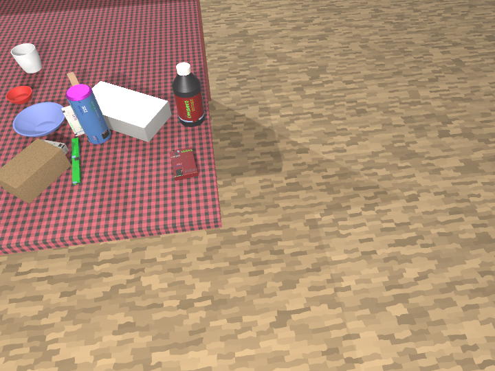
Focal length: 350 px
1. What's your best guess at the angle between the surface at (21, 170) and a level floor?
0 degrees
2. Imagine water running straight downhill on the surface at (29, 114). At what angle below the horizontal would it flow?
47 degrees
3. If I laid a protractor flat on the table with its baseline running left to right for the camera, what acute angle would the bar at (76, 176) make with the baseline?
73 degrees
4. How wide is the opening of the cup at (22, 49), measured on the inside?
2 inches
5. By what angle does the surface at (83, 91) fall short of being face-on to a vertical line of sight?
1 degree
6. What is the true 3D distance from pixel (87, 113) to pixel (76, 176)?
5 inches
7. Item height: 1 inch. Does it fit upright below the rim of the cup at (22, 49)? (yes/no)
yes
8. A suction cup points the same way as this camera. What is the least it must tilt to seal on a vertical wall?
53 degrees
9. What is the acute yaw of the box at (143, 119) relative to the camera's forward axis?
65 degrees
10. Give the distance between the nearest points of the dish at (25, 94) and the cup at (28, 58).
3 inches
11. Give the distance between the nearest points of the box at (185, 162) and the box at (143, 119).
3 inches
